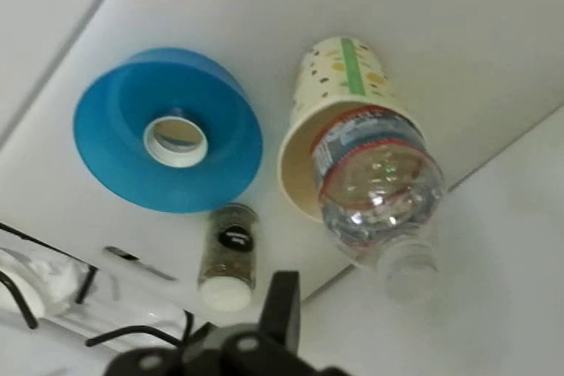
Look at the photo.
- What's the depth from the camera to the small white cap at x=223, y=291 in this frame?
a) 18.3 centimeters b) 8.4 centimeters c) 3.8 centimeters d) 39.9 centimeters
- d)
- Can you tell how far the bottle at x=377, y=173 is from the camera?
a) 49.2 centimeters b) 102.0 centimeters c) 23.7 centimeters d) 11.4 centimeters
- c)
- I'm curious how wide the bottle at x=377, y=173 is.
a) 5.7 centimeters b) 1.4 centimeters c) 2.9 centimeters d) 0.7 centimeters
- a)
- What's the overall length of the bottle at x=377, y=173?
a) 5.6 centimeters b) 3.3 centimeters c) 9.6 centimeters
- c)
